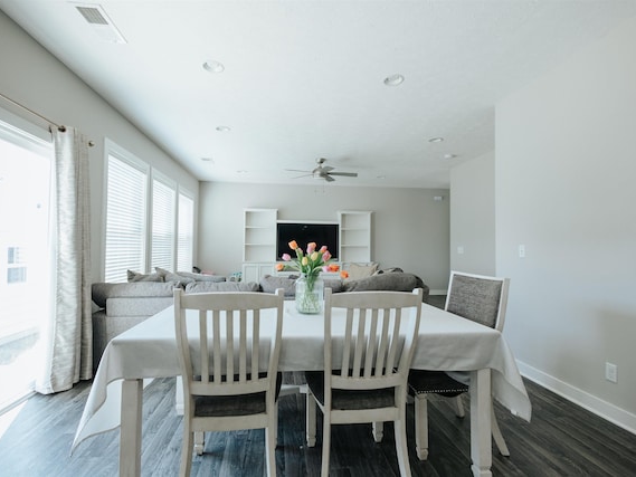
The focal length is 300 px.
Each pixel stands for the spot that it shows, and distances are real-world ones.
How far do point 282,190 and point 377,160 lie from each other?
8.79 ft

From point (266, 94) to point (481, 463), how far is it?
10.3 ft

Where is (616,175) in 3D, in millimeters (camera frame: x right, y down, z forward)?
(2006, -422, 2022)

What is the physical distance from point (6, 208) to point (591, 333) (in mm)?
4280

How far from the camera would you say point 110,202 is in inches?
127

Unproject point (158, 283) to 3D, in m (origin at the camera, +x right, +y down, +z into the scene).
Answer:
(-1.49, 0.42, 2.74)

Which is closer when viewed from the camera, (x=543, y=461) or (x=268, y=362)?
(x=268, y=362)

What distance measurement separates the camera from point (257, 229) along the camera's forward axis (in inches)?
273

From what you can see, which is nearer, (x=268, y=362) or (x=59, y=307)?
(x=268, y=362)

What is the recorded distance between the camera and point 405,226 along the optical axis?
7.37 metres

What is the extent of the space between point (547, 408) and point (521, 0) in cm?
269

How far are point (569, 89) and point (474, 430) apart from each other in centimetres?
257

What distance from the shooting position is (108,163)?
3166mm

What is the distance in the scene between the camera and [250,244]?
22.5 ft

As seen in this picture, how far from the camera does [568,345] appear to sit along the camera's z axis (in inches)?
92.3

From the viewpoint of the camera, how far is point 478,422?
147 centimetres

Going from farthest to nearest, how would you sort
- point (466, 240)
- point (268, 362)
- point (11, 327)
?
point (466, 240), point (11, 327), point (268, 362)

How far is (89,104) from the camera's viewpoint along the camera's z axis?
2.81 metres

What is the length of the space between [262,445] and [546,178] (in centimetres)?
295

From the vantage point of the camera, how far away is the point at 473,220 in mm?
4942

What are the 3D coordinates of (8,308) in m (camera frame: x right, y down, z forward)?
(-2.20, 0.50, 2.08)

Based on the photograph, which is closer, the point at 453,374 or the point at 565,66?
the point at 453,374

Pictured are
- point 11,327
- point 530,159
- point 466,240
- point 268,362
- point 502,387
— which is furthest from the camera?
point 466,240
